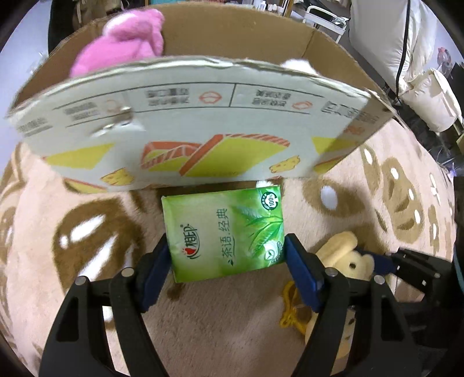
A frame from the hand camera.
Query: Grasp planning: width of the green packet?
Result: About 4.8 cm
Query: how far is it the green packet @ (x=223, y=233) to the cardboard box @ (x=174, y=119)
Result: About 6.3 cm
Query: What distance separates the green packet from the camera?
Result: About 9.6 cm
